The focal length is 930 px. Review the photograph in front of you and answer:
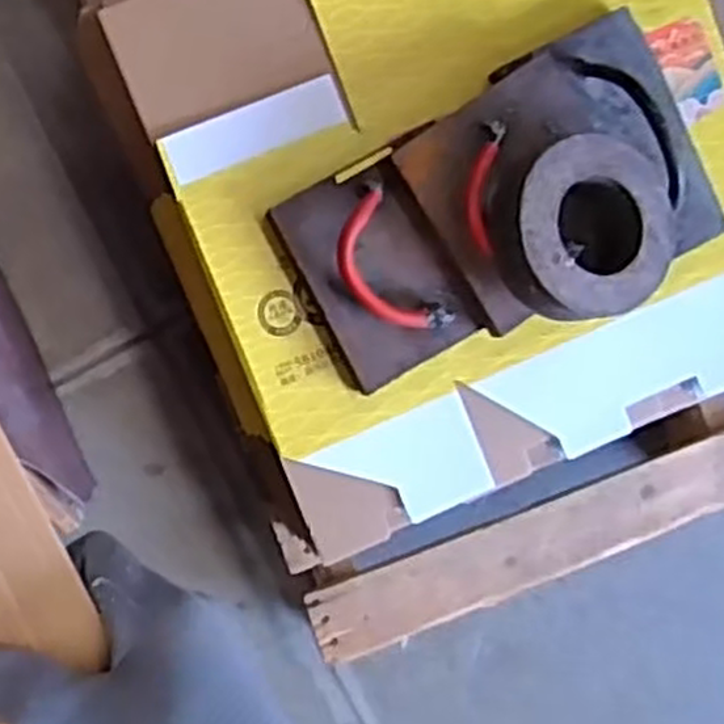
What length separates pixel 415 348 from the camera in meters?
0.896

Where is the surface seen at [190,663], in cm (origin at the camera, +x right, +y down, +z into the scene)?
(-6.2, 10.6, 32.7)

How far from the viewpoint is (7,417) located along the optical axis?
0.850 metres

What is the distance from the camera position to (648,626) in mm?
1285

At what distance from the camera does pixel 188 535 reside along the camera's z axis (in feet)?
3.622

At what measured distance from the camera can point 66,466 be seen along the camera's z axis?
0.967 meters

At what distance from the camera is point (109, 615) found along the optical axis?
0.334m

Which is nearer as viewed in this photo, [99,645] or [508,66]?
[99,645]

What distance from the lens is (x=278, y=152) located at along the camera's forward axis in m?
0.879

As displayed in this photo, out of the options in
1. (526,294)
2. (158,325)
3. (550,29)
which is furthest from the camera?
(158,325)

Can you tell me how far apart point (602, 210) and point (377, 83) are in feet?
0.784

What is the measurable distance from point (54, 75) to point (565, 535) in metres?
0.785

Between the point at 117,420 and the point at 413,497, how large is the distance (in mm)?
366

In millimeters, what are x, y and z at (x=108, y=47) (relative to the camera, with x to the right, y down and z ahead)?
(-237, -293, 836)

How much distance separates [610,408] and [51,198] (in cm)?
65.2

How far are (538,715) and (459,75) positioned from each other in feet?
2.664

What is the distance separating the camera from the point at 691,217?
917mm

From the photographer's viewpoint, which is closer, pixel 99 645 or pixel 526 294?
pixel 99 645

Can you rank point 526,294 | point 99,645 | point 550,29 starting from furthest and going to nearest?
point 550,29 > point 526,294 > point 99,645

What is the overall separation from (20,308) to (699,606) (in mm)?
961

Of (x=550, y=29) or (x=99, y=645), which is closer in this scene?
(x=99, y=645)

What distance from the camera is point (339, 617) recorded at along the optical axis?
105.0 cm

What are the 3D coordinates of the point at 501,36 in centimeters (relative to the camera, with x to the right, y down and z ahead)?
(12.9, -31.4, 92.2)
